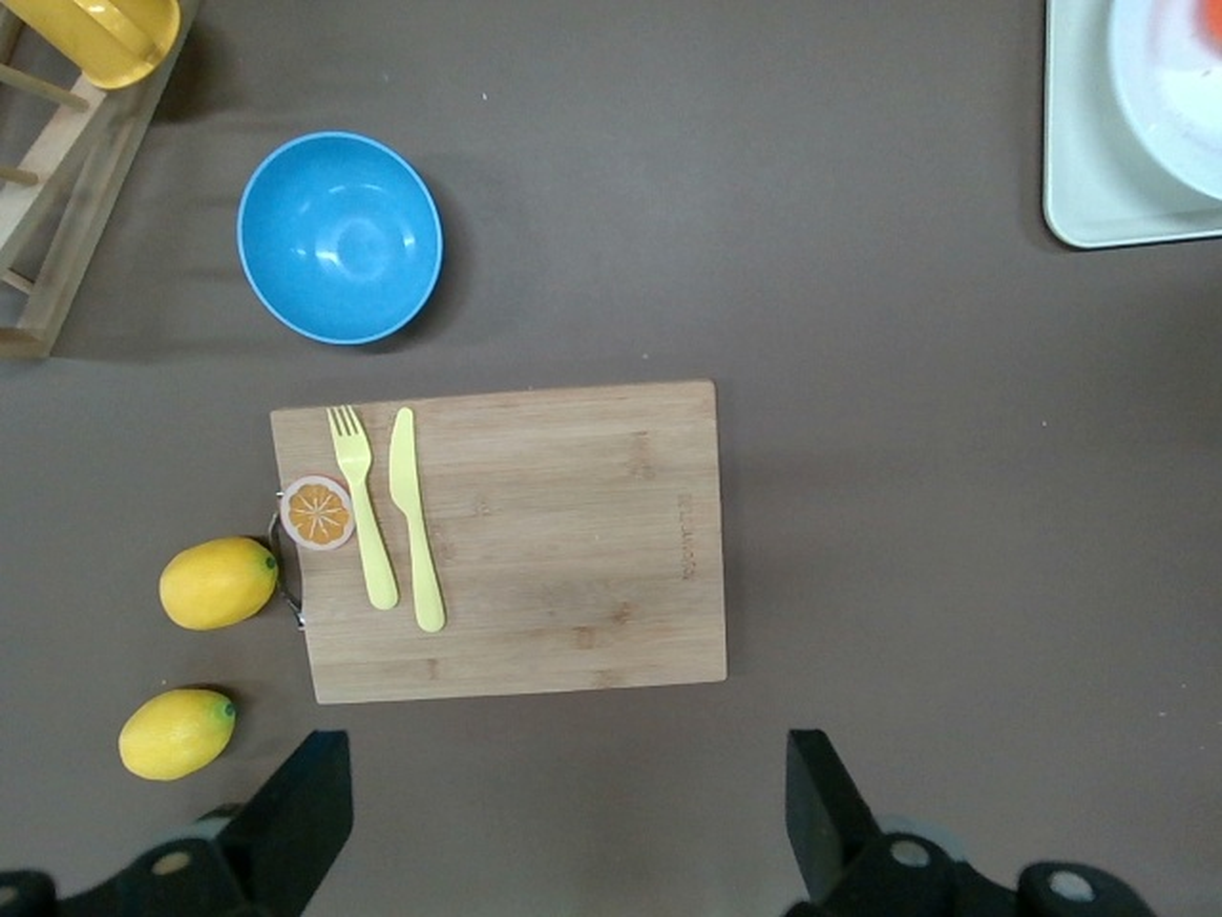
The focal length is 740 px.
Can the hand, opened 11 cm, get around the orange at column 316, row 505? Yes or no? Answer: yes
